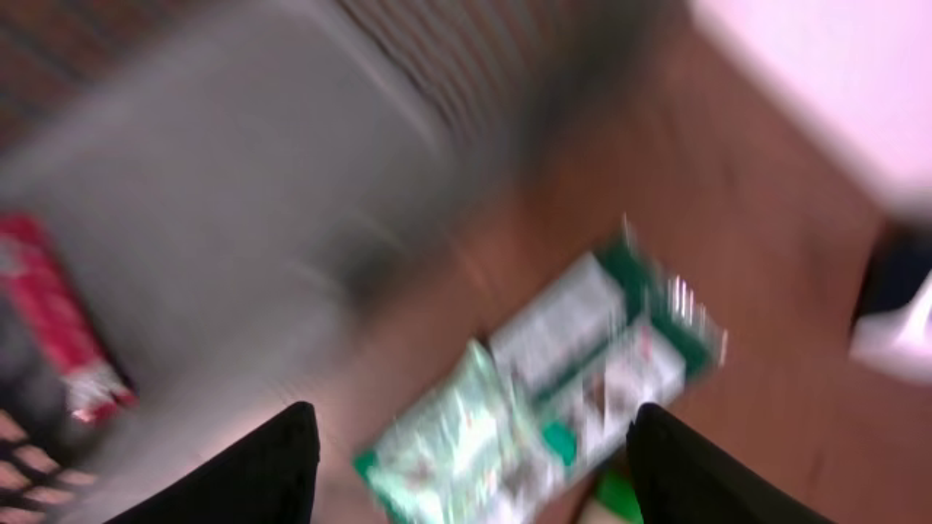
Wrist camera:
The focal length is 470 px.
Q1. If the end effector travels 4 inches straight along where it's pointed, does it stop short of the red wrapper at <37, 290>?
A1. Yes.

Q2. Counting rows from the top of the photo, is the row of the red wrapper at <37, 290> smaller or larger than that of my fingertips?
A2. Smaller.

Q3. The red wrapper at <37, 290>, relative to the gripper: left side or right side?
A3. left

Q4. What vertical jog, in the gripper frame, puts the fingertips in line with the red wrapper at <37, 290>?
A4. 3.5 inches down.

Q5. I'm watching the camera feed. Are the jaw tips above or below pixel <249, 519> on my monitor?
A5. Above.

